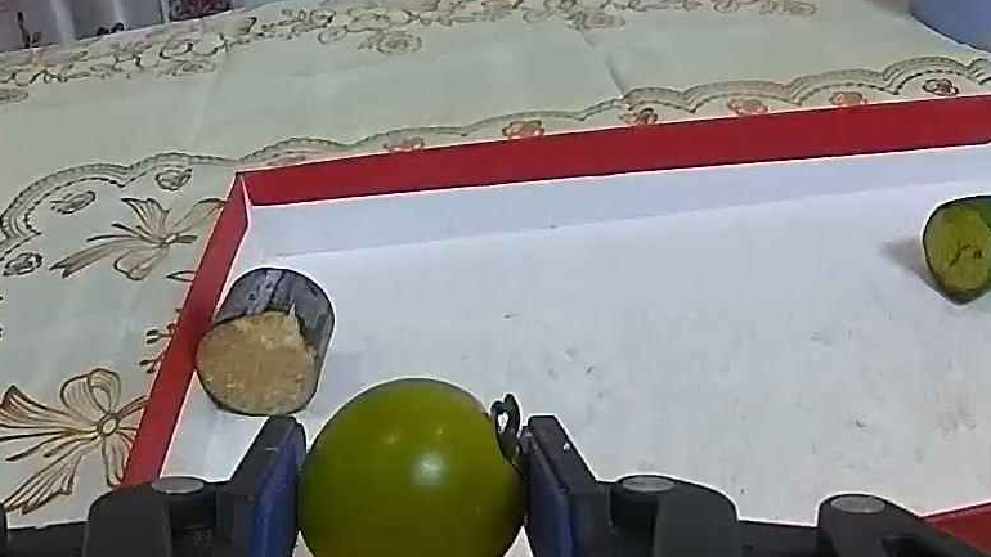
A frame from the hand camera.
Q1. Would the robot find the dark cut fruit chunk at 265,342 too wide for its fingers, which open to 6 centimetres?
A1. no

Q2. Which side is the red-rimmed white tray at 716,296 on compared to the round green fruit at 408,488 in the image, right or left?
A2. right

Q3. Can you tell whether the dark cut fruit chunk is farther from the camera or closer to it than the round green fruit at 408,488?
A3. farther

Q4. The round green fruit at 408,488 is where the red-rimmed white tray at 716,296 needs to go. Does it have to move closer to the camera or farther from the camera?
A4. closer

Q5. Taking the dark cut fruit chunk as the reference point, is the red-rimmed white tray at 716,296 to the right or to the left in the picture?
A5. right

